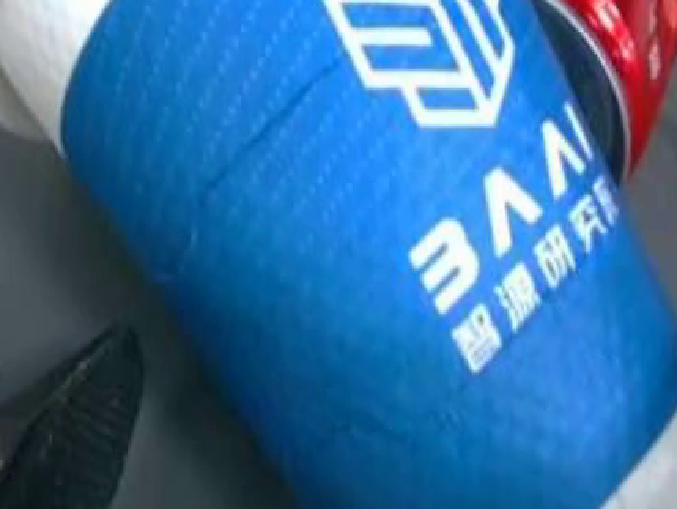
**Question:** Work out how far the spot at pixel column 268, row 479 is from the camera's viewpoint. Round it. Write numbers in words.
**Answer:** Fourteen centimetres.

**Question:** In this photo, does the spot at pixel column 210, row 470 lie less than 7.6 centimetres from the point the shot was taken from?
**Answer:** No.

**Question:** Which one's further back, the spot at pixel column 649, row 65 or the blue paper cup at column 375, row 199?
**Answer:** The spot at pixel column 649, row 65.

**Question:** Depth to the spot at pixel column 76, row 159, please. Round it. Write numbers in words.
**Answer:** Twelve centimetres.

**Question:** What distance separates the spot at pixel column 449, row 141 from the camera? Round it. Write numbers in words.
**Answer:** Ten centimetres.

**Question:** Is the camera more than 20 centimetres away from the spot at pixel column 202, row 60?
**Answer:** No.

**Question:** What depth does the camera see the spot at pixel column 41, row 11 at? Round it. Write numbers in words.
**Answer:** Eleven centimetres.

